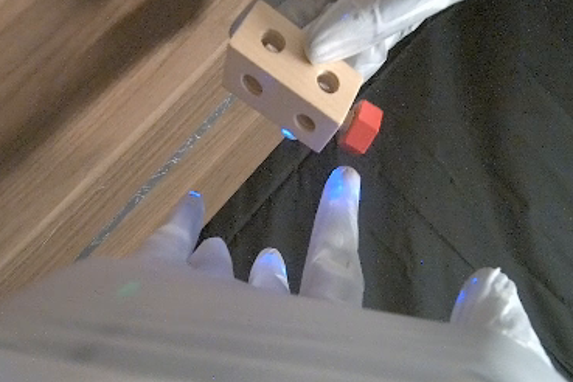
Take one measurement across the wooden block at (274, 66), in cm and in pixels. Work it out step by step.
Real size ~ 6.3 cm
Edge pixels: (233, 36), (345, 118)
Apparent size = sqrt((345 - 233)**2 + (118 - 36)**2) = 139 px
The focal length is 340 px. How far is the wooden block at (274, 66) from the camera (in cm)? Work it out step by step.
Distance = focal length * real size / apparent size = 340 * 6.3 / 139 = 15.4 cm
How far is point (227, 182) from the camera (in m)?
0.57
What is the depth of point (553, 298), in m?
0.67
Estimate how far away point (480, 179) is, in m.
0.69
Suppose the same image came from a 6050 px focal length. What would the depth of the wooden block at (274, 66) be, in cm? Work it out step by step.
Distance = focal length * real size / apparent size = 6050 * 6.3 / 139 = 274.2 cm
